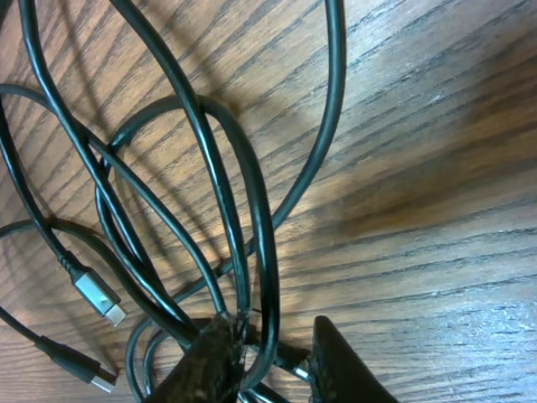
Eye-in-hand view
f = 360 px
the smaller plug at (x=75, y=363) in-plane gripper correction: left 11.7 cm, down 9.8 cm
depth to the smaller plug at (x=75, y=363): 20.4 cm
